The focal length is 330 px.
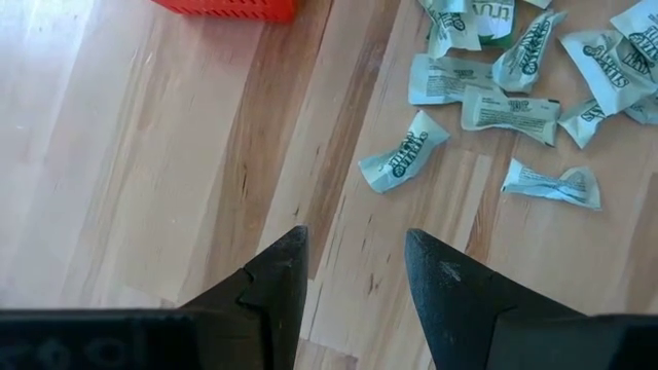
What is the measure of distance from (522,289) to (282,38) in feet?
0.727

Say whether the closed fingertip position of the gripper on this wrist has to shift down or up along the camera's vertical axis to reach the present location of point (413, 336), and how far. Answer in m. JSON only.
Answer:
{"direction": "down", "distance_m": 0.077}

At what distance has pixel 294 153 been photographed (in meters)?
0.229

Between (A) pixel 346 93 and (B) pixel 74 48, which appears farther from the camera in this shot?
(B) pixel 74 48

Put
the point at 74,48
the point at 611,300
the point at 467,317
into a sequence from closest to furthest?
1. the point at 467,317
2. the point at 611,300
3. the point at 74,48

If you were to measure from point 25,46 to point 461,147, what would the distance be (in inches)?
13.10

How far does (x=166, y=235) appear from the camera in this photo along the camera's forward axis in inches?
9.29

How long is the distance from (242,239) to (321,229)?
5.6 centimetres

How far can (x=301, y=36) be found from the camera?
0.232 meters

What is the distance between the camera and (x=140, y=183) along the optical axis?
24.0 cm

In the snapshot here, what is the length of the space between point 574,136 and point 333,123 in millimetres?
152

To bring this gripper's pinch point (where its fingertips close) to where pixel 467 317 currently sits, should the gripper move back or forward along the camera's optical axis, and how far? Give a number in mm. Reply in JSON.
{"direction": "back", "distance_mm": 40}

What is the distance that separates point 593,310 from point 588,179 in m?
0.082

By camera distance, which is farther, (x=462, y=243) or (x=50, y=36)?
(x=50, y=36)

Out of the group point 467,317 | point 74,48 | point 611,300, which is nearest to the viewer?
point 467,317

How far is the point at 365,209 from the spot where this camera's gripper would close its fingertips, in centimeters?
11.4

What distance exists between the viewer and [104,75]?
0.246 m

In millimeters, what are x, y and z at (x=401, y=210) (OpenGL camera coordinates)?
(46, -14, -220)

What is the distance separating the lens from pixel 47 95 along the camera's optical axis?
25.0 cm

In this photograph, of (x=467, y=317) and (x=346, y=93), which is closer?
(x=467, y=317)

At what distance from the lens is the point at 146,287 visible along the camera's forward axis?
23.6 cm

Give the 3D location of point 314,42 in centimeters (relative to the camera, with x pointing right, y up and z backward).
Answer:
(-1.2, 10.2, -23.1)

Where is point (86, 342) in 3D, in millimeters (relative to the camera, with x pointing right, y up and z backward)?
(-27, -17, -36)

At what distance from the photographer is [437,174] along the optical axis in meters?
0.218

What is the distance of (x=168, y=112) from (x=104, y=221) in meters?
0.092

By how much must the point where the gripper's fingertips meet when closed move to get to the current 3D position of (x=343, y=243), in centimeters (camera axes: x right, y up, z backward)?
(-0.2, -1.7, -11.3)

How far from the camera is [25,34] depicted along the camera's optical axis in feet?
0.834
